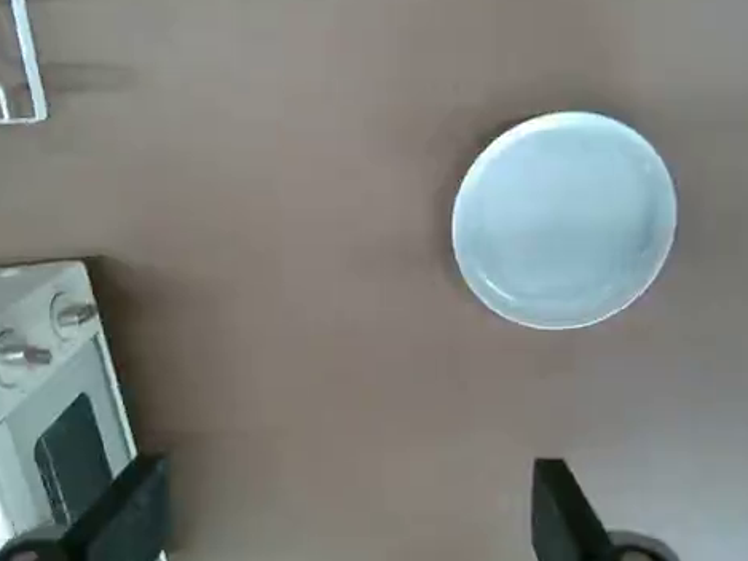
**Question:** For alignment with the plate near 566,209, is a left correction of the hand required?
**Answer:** no

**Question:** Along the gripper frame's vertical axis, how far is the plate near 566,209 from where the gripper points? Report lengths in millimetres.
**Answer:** Go 52 millimetres up.

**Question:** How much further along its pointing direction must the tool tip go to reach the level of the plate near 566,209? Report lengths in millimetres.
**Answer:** The plate near 566,209 is 380 millimetres ahead.

